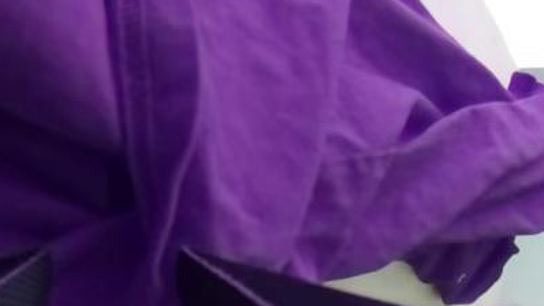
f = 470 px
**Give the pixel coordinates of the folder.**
folder not found

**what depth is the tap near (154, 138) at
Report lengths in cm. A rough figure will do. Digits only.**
not in the image

